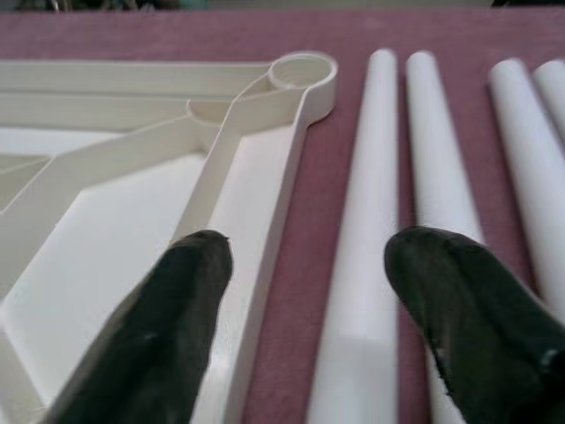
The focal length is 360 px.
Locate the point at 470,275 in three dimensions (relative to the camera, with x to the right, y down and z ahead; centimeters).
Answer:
(3.6, 1.3, 6.8)

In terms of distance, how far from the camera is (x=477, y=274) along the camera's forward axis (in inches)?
2.67

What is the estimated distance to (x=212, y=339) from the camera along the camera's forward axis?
0.265 feet

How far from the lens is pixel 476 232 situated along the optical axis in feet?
0.572

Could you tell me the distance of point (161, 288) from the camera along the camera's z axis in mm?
66

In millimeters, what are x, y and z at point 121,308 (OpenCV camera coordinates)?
(-29, 19, 65)

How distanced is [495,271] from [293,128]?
0.592 feet

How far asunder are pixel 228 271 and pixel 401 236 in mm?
48

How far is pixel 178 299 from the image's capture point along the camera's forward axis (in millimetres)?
64

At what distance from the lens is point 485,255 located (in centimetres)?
7.1

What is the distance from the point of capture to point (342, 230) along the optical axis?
179 millimetres

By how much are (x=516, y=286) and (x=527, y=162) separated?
0.178 meters

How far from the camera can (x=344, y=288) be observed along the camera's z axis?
6.08 inches

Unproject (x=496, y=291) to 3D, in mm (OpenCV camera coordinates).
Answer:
(38, 15, 64)

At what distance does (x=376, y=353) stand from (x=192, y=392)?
0.296 ft

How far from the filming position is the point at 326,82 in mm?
258

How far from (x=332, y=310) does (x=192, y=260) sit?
9.2cm
